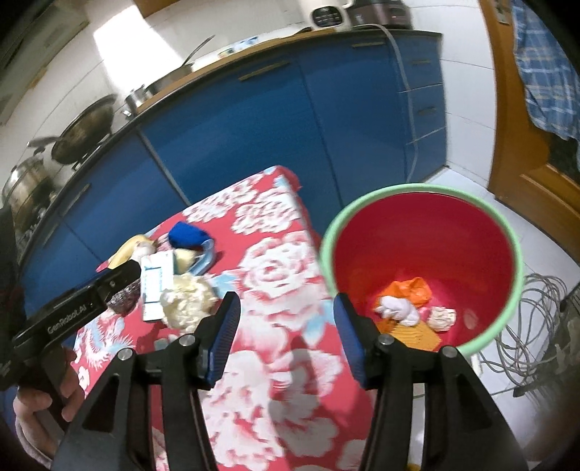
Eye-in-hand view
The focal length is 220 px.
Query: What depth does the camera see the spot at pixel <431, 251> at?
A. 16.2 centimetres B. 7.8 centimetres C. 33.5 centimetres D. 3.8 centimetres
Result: C
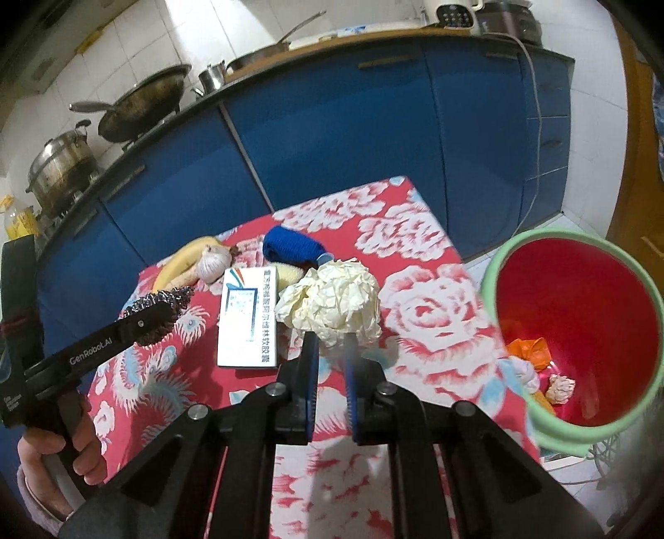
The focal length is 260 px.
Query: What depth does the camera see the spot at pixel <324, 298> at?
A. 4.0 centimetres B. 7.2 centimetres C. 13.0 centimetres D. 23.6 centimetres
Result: C
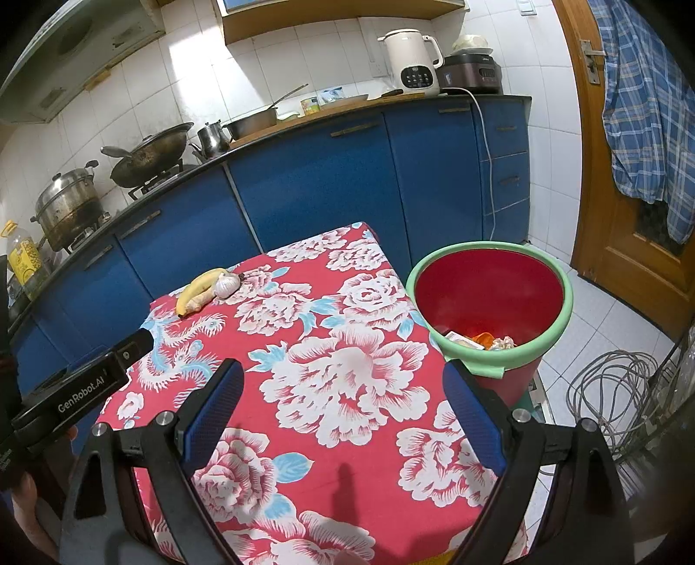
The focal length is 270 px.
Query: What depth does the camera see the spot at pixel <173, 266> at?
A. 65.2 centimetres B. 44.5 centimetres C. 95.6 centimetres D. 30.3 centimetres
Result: A
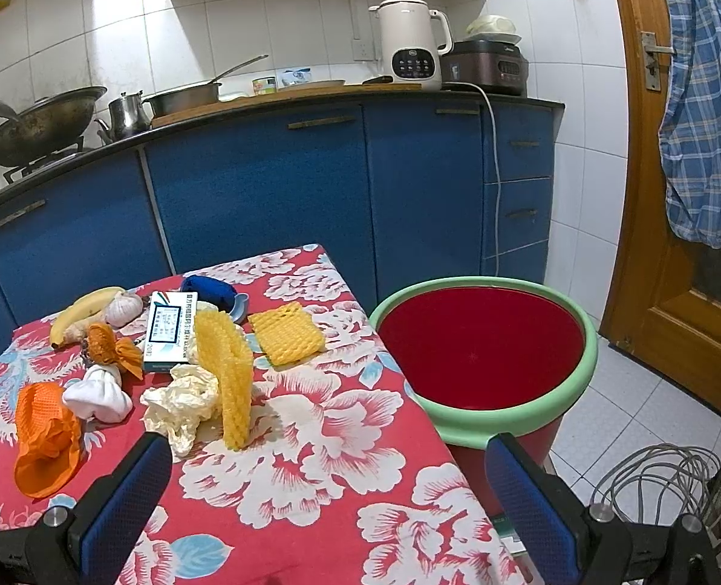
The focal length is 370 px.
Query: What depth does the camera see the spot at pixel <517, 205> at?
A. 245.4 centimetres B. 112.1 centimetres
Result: B
